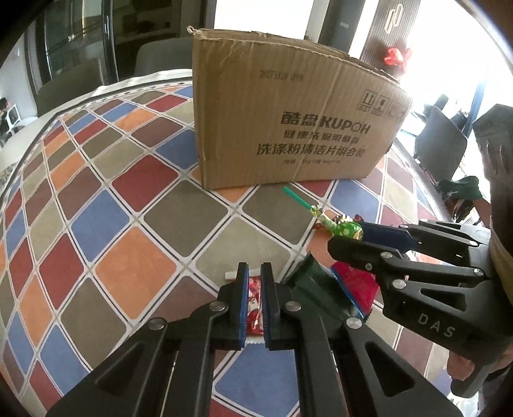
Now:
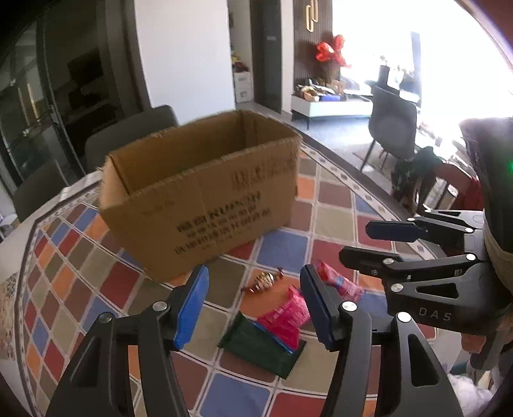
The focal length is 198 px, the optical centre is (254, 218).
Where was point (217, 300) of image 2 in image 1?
[282, 232]
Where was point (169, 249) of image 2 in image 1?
[254, 140]
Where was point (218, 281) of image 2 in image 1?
[285, 209]
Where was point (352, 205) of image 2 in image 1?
[413, 191]
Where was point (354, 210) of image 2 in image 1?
[414, 197]
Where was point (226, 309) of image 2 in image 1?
[291, 244]
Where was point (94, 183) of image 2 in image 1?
[138, 85]
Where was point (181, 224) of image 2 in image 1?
[290, 113]
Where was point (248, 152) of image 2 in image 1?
[386, 79]
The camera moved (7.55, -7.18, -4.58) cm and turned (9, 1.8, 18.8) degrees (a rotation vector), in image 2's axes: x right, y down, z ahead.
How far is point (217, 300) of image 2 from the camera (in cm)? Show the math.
In image 1: (282, 232)
Lens distortion: too large to triangulate
Depth: about 23.6 cm
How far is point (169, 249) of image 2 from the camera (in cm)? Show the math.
In image 1: (254, 140)
Lens distortion: too large to triangulate
Depth: about 21.1 cm
